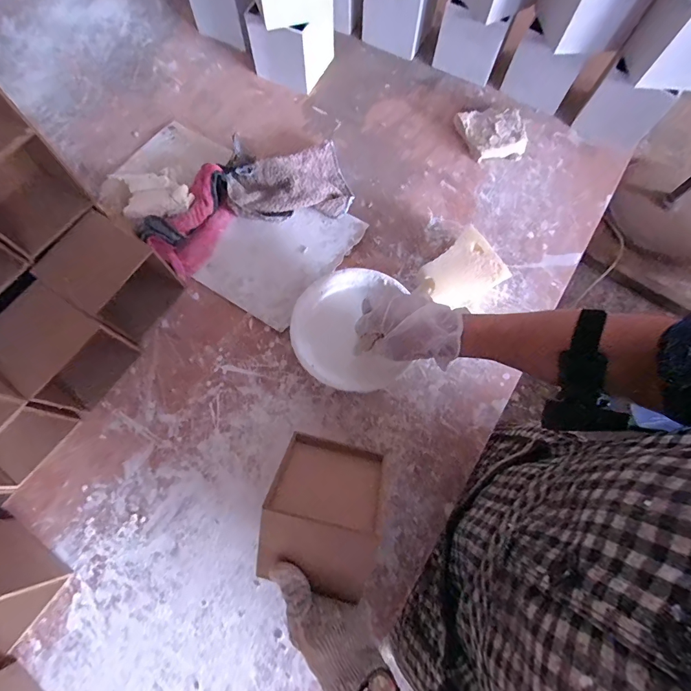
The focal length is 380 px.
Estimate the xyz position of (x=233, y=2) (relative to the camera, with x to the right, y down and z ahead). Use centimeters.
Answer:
(-19.8, -61.0, 67.9)

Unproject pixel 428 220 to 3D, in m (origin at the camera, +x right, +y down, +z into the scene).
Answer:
(0.139, -0.208, 0.637)

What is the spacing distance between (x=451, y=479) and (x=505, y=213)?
1.441ft

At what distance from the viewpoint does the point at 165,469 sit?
506 mm

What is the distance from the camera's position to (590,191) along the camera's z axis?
656 millimetres

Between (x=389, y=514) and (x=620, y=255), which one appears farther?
(x=620, y=255)

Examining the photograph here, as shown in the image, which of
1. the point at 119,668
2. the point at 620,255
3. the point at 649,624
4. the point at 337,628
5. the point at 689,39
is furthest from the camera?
the point at 620,255

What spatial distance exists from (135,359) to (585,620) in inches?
22.16

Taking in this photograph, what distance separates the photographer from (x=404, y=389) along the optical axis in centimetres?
53.9

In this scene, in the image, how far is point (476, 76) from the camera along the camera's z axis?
0.72 m

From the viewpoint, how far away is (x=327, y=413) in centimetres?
53.1

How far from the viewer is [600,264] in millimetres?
1343

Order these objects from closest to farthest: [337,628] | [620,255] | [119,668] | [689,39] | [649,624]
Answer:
1. [649,624]
2. [337,628]
3. [119,668]
4. [689,39]
5. [620,255]

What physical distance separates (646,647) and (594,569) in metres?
0.05

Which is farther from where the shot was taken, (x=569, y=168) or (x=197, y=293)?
(x=569, y=168)

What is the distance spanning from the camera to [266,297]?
580mm

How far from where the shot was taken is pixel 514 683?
9.30 inches

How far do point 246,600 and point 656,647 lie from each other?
42.7 centimetres

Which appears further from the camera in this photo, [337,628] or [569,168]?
[569,168]

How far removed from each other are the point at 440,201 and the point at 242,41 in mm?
507

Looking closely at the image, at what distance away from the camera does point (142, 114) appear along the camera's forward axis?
0.70 metres

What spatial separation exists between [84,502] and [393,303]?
47.1 cm

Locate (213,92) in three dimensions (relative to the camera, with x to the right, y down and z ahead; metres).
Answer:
(-0.251, -0.479, 0.724)
